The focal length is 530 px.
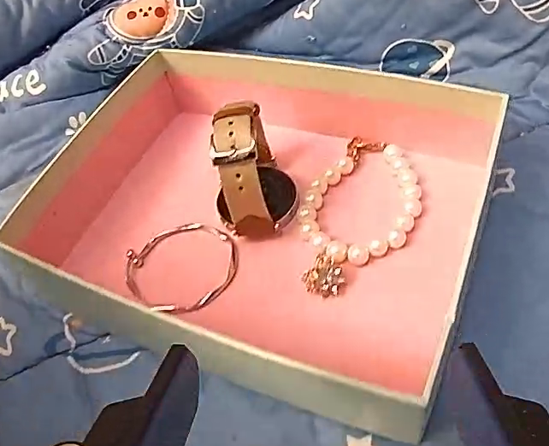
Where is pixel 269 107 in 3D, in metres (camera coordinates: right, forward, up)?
(-0.003, 0.294, 0.066)

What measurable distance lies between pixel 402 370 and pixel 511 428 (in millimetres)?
122

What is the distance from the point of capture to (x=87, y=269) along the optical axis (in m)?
0.26

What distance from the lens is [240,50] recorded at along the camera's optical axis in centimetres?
35.7

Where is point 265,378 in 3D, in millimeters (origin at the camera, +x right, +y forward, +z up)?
(-4, 182, -55)

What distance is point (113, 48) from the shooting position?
0.33m

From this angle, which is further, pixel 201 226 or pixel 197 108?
pixel 197 108

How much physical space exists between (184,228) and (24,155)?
0.14 m

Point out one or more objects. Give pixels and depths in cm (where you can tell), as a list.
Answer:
- thin silver bangle (180,267)
- pale green box (236,361): 17.9 cm
- pearl bracelet (373,212)
- watch (246,178): 22.3 cm

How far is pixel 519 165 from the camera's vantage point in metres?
0.25

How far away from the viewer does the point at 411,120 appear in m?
0.26

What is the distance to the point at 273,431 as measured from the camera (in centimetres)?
19.3

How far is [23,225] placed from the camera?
9.33 inches

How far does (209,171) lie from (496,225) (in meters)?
0.15

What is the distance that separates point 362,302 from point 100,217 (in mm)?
154

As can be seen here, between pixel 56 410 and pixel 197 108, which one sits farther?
pixel 197 108

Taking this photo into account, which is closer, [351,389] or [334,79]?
[351,389]

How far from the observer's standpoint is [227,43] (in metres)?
0.36
